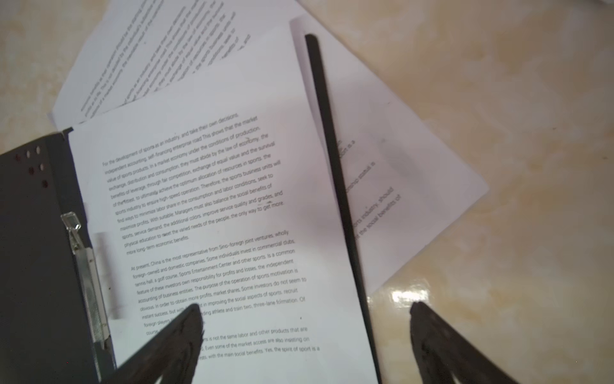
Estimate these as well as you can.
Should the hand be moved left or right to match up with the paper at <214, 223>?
Left.
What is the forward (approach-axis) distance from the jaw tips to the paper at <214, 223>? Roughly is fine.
Roughly 8 centimetres.
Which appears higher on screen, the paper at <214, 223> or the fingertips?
The paper at <214, 223>.
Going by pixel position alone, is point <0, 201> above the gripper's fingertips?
Yes.
